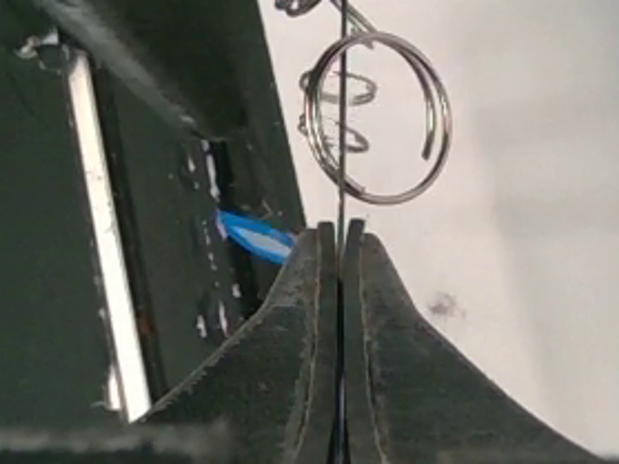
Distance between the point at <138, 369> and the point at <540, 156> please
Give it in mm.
204 millimetres
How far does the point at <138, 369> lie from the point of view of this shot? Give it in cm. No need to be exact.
43 centimetres
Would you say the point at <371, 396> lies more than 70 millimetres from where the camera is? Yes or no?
yes
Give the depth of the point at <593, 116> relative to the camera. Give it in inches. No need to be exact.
17 inches
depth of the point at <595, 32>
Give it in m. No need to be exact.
0.44 metres
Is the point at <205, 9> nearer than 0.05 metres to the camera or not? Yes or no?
no
